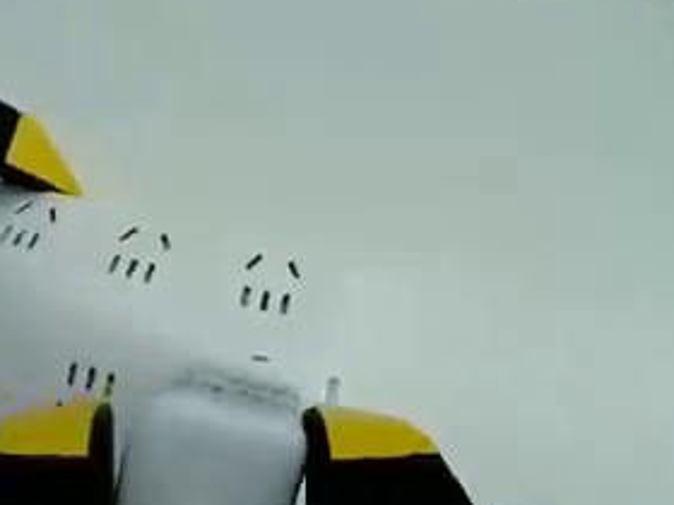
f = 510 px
Depth-wise, of the surface at (251, 20) and the surface at (162, 429), the nearer is the surface at (162, 429).
Depth-wise, of the surface at (453, 342) and the surface at (641, 102), the nearer is the surface at (453, 342).
Depth-wise, of the surface at (359, 349) and the surface at (217, 1), the nearer is the surface at (359, 349).
